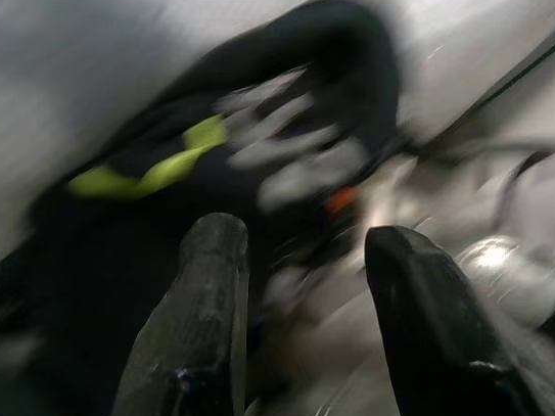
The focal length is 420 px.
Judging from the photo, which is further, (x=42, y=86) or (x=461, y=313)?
(x=42, y=86)

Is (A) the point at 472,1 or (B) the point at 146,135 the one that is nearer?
(B) the point at 146,135

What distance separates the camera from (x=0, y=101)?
157 millimetres

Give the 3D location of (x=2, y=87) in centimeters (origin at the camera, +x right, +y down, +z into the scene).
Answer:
(-10.3, -4.5, 15.2)

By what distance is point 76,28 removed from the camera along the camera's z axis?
0.480 ft

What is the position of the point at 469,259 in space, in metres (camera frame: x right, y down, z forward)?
(0.148, 0.039, 0.323)

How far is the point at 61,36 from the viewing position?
0.15 metres

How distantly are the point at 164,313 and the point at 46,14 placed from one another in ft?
0.41

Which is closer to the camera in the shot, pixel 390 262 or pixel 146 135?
pixel 390 262

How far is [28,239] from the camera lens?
214 mm

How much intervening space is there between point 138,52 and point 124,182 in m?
0.06

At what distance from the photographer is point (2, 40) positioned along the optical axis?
0.14 metres

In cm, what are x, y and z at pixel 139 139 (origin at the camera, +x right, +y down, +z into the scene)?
(-6.3, -3.1, 18.7)

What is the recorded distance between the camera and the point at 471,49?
12.77 inches

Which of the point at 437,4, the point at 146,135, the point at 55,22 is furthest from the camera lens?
the point at 437,4

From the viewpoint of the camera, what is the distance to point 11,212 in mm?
198

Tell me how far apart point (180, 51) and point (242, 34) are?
0.095 ft

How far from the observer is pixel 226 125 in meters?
0.19

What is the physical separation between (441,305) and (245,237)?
4.7 centimetres

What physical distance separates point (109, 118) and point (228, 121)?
0.172ft

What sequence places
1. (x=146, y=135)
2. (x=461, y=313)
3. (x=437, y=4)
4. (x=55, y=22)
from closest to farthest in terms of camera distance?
(x=461, y=313), (x=55, y=22), (x=146, y=135), (x=437, y=4)

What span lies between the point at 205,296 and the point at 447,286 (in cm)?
3.9

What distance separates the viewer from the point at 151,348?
0.198 feet
